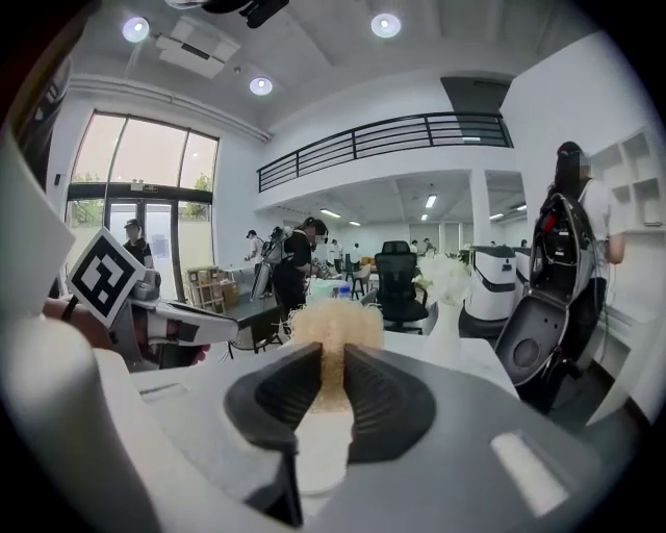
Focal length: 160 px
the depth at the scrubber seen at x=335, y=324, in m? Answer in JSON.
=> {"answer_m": 0.118}
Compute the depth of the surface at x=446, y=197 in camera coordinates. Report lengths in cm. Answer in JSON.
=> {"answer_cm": 346.8}
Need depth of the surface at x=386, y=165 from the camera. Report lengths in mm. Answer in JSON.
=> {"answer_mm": 2516}
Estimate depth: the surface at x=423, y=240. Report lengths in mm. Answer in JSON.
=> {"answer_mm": 5315}
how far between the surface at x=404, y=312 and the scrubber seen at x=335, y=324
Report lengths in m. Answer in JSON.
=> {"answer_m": 1.541}
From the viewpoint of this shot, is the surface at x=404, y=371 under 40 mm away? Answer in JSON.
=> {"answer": false}
